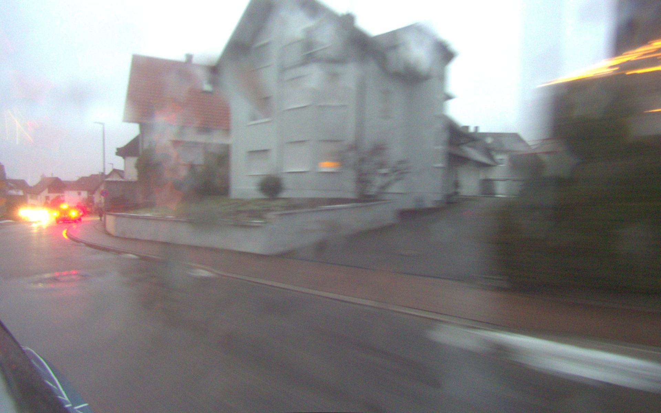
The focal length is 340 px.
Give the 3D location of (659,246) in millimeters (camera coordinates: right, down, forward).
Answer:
(4084, 494, 4193)

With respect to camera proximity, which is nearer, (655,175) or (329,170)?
(655,175)

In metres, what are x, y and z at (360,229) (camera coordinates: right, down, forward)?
(1.19, 0.81, 11.71)

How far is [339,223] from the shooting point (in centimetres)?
1123

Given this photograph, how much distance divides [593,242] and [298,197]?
9302 mm

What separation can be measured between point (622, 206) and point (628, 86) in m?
1.68

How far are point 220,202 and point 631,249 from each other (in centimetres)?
1259

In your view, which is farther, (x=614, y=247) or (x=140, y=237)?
(x=140, y=237)

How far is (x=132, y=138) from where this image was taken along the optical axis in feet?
129

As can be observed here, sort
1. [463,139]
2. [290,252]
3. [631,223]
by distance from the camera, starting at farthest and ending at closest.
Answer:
[463,139] > [290,252] > [631,223]

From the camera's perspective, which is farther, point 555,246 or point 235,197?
point 235,197

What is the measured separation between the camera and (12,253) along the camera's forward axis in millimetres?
11116

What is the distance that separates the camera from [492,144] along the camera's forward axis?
142ft

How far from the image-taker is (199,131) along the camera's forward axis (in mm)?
25478

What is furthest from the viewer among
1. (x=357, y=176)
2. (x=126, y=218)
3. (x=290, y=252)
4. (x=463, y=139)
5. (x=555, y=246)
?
(x=463, y=139)

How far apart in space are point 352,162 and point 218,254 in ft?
21.1

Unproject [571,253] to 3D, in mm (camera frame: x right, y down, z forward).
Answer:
(3361, 637, 4688)

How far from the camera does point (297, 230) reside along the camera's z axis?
400 inches

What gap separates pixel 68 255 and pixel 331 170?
930 centimetres

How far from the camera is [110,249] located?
12.1 metres

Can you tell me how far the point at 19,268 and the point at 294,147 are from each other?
9658 millimetres

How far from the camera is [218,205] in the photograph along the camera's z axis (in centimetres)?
1283

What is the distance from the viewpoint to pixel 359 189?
13.9 m
